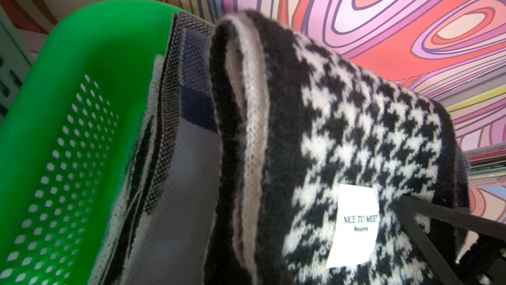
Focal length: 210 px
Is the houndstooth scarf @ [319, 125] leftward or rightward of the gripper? right
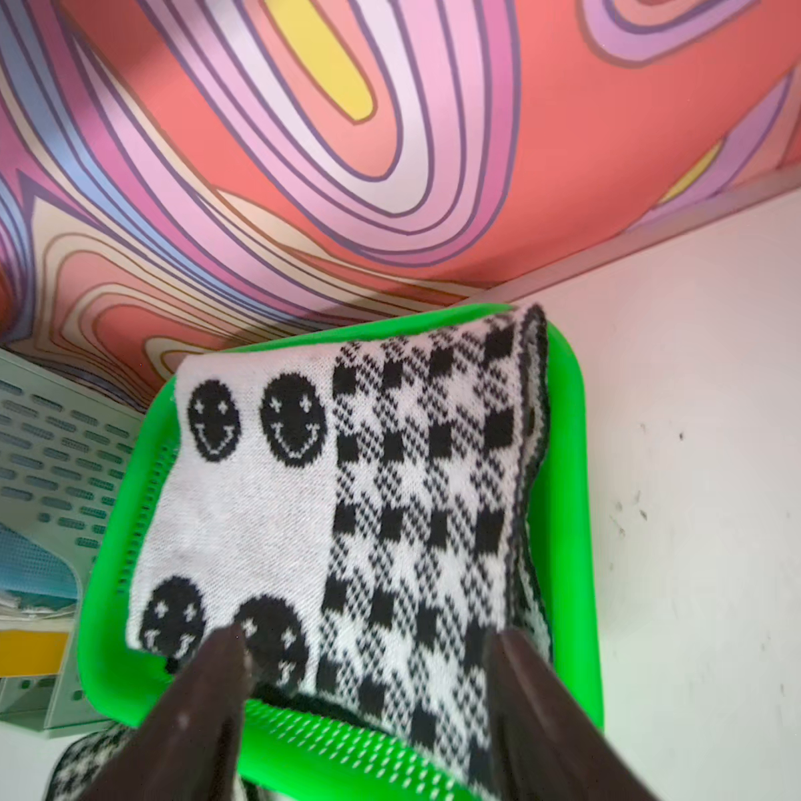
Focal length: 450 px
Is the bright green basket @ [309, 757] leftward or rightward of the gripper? left
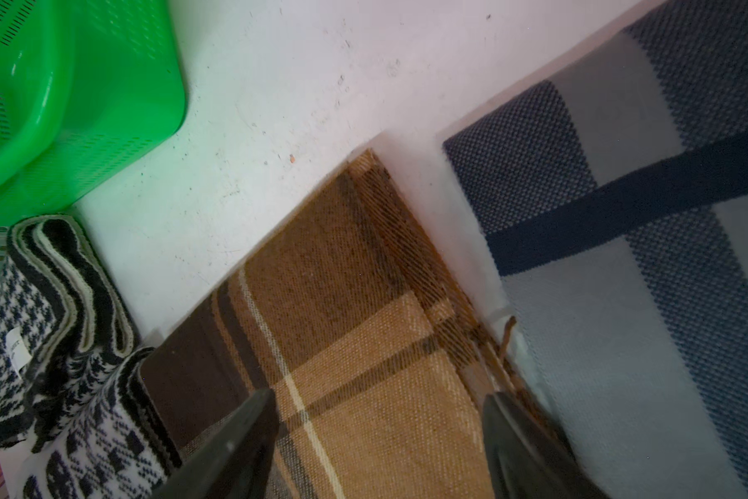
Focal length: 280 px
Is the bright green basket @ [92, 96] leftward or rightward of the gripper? left
